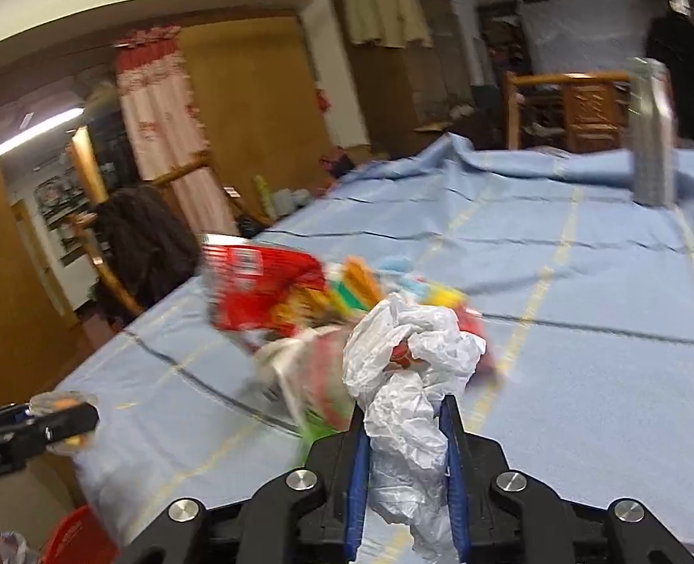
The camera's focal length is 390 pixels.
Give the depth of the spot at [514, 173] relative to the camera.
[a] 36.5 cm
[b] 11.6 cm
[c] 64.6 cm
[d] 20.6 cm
c
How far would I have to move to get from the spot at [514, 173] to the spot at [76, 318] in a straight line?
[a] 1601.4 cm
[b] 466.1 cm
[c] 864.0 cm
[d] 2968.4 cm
b
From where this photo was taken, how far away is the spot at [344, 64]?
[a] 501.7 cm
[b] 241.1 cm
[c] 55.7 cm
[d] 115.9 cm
b
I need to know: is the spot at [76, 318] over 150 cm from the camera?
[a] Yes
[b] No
a
